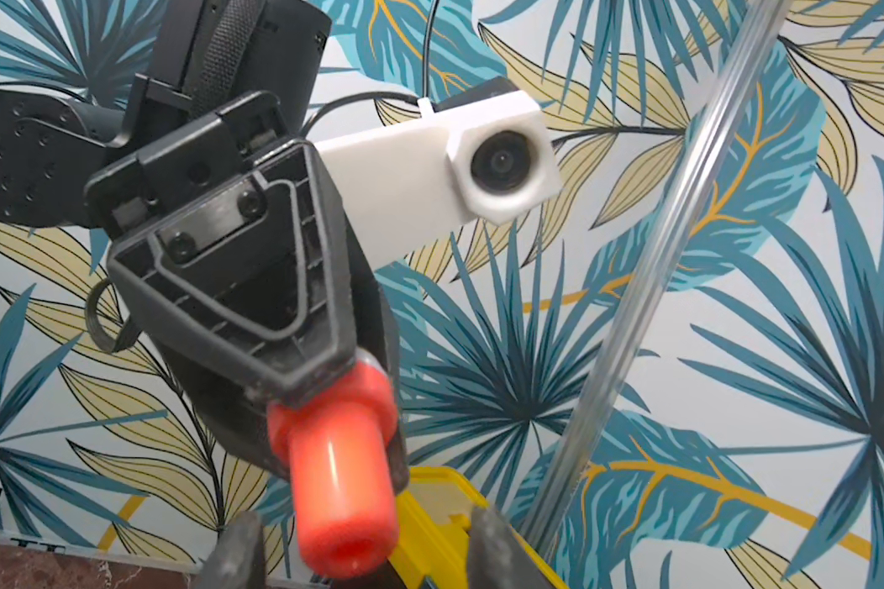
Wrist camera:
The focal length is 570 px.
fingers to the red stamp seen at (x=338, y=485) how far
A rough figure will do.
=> 1 cm
